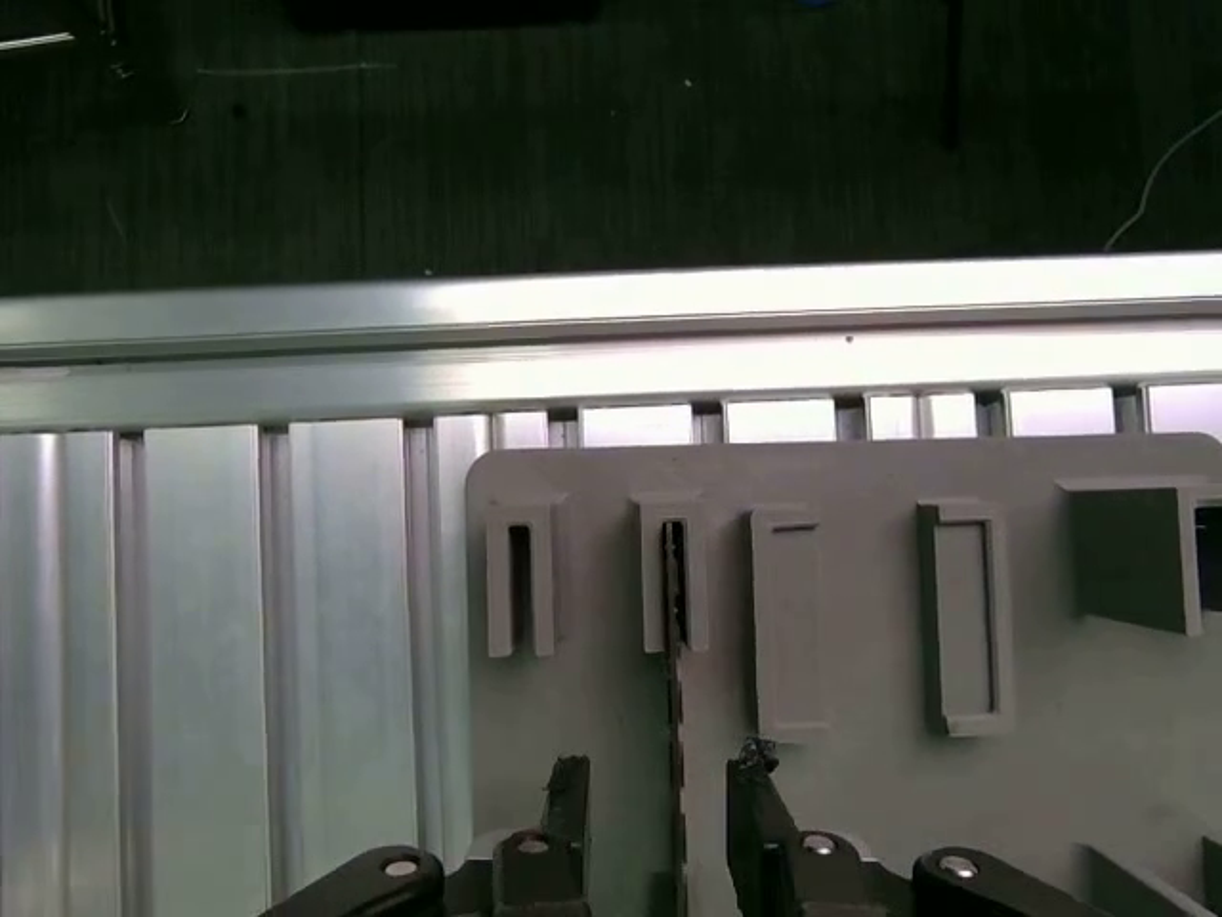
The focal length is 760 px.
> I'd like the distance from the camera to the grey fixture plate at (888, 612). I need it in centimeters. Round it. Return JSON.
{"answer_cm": 20}
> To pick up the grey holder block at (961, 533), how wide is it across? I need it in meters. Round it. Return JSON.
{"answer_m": 0.02}
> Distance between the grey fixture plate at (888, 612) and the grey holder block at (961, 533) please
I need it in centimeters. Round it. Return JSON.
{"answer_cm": 3}
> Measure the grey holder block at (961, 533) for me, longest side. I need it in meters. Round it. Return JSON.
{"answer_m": 0.06}
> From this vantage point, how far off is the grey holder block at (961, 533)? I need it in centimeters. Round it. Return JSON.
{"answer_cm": 19}
